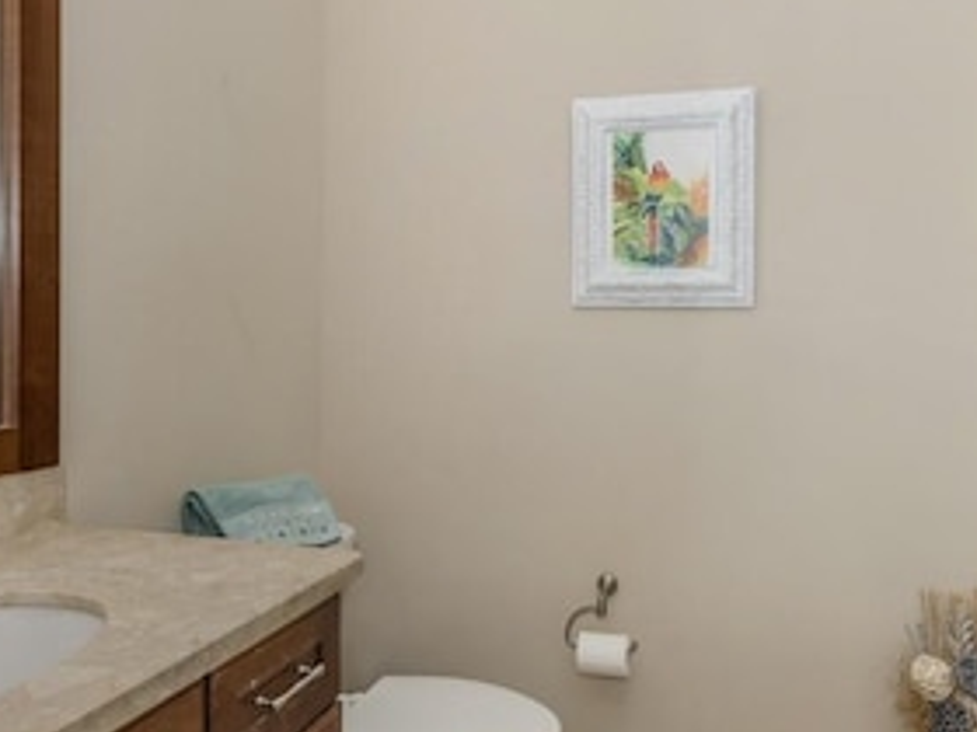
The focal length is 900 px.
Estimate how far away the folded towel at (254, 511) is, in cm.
174.0
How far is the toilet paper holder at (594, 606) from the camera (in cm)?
207.0
